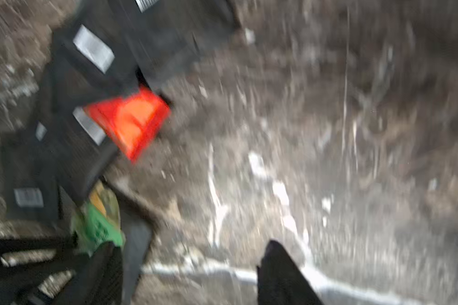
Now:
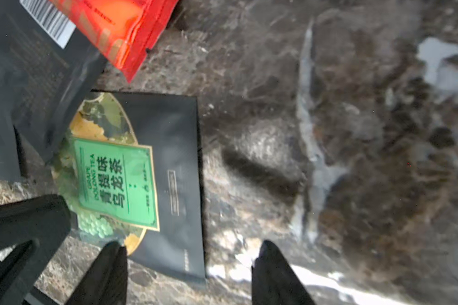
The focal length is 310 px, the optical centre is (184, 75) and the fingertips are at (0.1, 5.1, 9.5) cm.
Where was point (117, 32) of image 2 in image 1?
[127, 139]
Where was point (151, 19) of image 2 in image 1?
[144, 134]
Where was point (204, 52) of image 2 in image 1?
[168, 149]
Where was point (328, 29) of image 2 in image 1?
[218, 145]
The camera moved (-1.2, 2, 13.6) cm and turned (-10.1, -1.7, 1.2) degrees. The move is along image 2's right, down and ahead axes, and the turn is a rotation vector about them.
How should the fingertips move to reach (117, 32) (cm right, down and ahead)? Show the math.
In image 1: (127, 139)
Lens distortion: small, but non-square pixels can throw off triangulation
Depth by eye ≈ 11.8 cm
Right of the camera = (x - centre x) × depth / focal length = (117 - 184) × 11.8 / 310 = -2.6 cm
Down from the camera = (y - centre y) × depth / focal length = (32 - 75) × 11.8 / 310 = -1.6 cm
From the fingertips = (right, down, depth) - fingertips = (-2.6, -1.6, 11.8) - (0.1, 5.1, 9.5) = (-2.7, -6.7, 2.3) cm
Between the fingers? no
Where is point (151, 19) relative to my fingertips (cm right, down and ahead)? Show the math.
In image 1: (144, 134)
Lens distortion: small, but non-square pixels can throw off triangulation
Depth by eye ≈ 11.2 cm
Right of the camera = (x - centre x) × depth / focal length = (151 - 184) × 11.2 / 310 = -1.2 cm
Down from the camera = (y - centre y) × depth / focal length = (19 - 75) × 11.2 / 310 = -2.0 cm
From the fingertips = (right, down, depth) - fingertips = (-1.2, -2.0, 11.2) - (0.1, 5.1, 9.5) = (-1.3, -7.1, 1.7) cm
Between the fingers? no
